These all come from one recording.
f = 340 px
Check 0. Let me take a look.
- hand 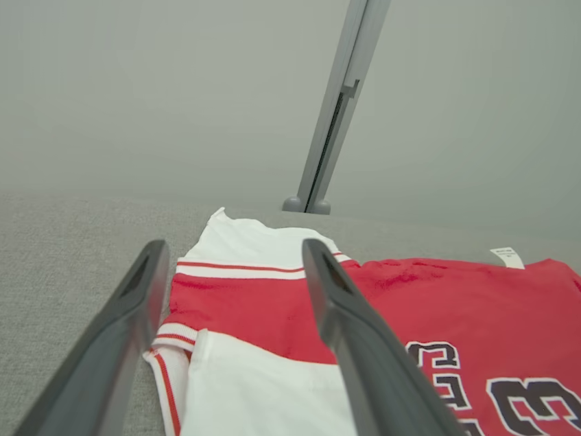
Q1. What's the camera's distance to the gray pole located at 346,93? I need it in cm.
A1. 68.9 cm

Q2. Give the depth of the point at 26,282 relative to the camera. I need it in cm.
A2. 22.1 cm

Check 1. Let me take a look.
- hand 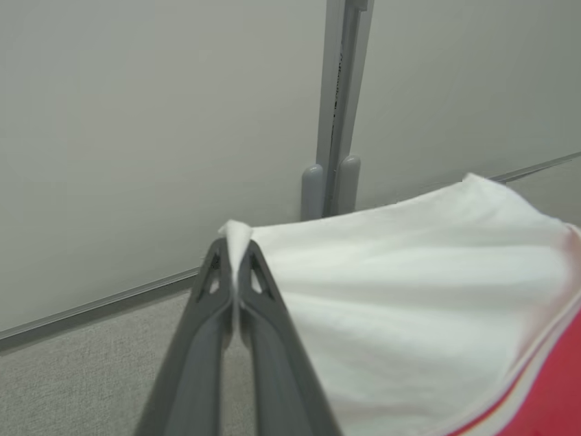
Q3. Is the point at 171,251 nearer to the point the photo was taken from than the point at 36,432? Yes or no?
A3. no

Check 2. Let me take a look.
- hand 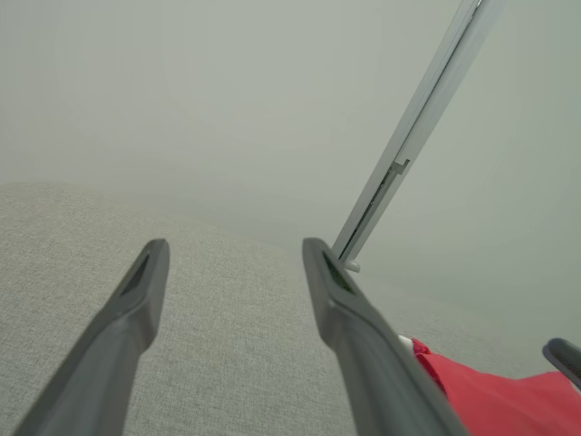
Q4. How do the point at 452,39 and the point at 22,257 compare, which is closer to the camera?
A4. the point at 22,257

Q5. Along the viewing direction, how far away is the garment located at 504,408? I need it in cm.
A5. 25.4 cm

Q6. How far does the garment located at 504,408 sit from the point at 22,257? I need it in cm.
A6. 39.6 cm

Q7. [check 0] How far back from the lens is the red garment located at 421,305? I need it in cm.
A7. 29.8 cm

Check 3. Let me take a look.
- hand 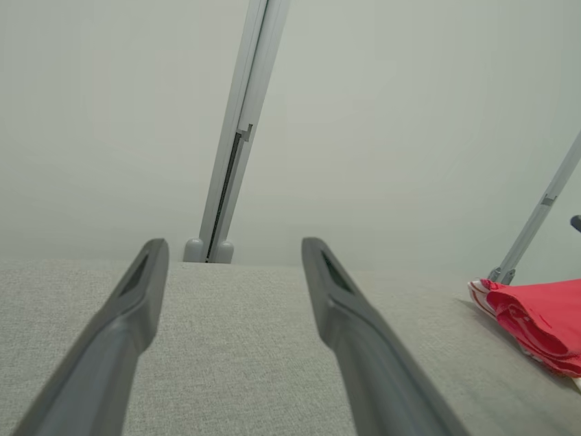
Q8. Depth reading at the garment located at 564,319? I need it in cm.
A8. 43.0 cm

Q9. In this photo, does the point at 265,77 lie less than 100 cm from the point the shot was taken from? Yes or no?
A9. yes

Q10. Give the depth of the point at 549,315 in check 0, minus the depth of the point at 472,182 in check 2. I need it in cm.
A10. -45.5 cm

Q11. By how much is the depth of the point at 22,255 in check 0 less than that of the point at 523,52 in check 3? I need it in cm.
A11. 63.7 cm

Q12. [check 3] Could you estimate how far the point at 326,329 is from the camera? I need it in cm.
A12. 8.2 cm

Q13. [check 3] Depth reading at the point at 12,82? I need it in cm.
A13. 46.1 cm

